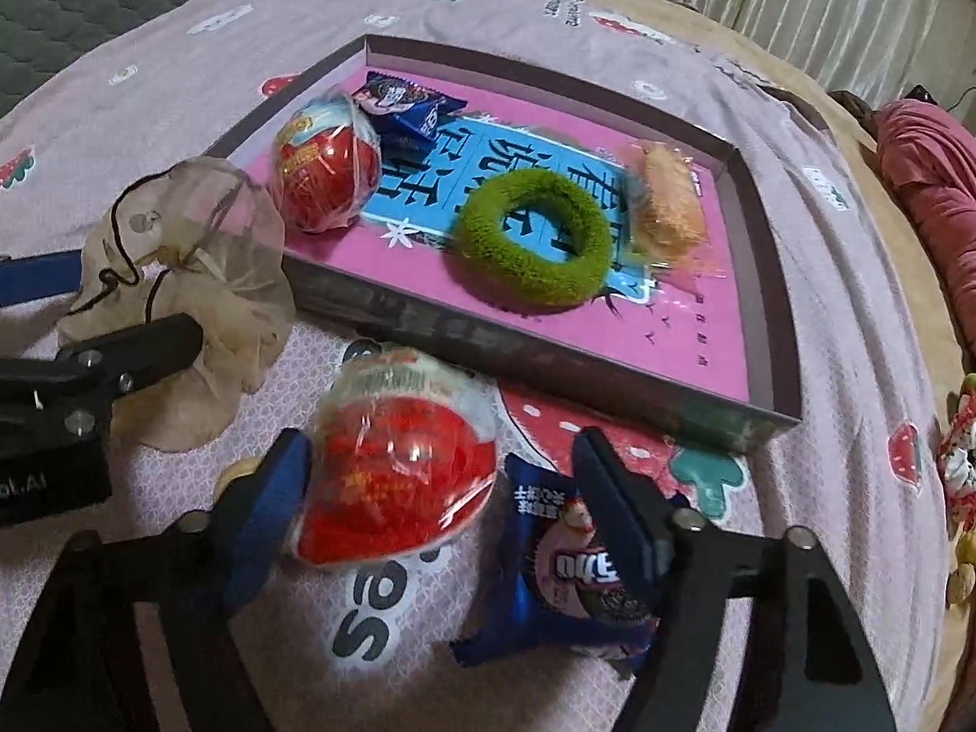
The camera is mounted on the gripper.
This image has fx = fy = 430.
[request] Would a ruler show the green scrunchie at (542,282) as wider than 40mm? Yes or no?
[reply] yes
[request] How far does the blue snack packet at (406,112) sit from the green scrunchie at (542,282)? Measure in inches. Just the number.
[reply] 5.1
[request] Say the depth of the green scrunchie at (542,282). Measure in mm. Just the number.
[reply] 166
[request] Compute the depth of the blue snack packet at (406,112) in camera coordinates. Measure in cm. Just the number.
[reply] 21.8
